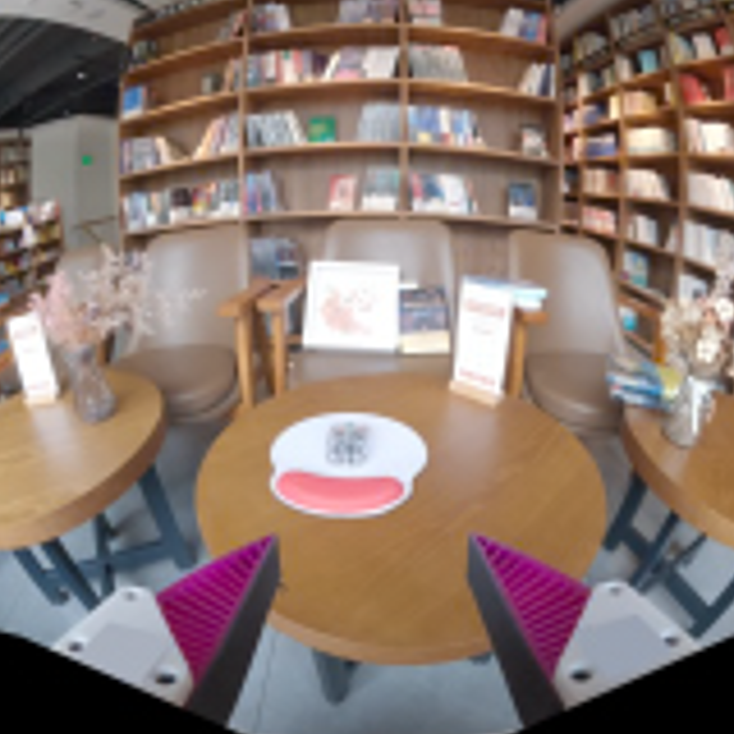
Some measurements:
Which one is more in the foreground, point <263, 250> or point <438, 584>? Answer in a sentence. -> Between point <438, 584> and point <263, 250>, the nearer to the camera turns out to be point <438, 584>.
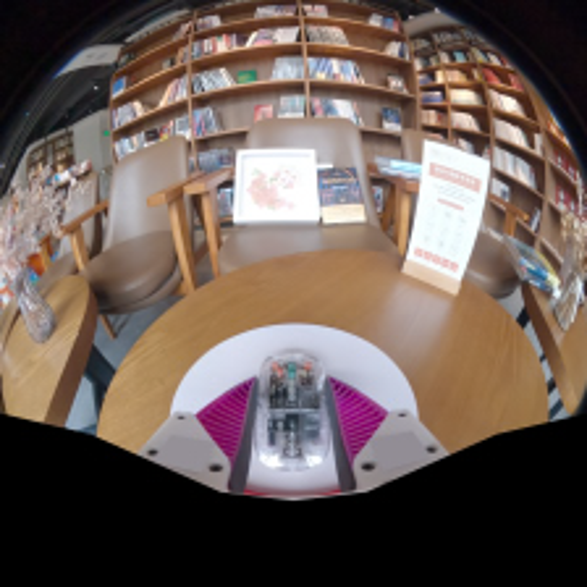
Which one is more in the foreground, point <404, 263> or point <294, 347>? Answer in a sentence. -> Between point <294, 347> and point <404, 263>, the nearer to the camera turns out to be point <294, 347>.
